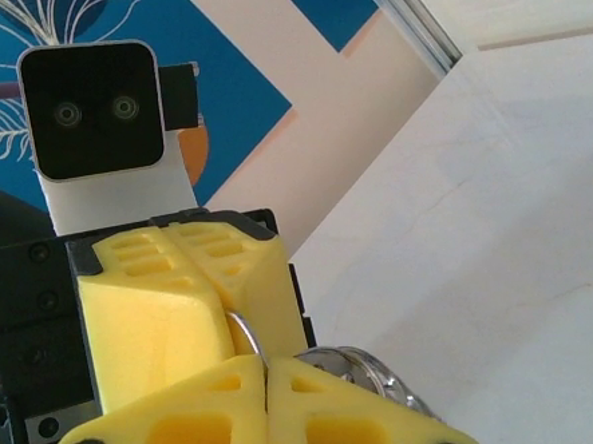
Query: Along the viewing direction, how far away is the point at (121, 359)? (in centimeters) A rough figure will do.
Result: 11cm, roughly.
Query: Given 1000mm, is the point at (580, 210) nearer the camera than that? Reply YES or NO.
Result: YES
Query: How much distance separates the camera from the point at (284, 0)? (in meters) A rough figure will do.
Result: Depth: 0.75m.
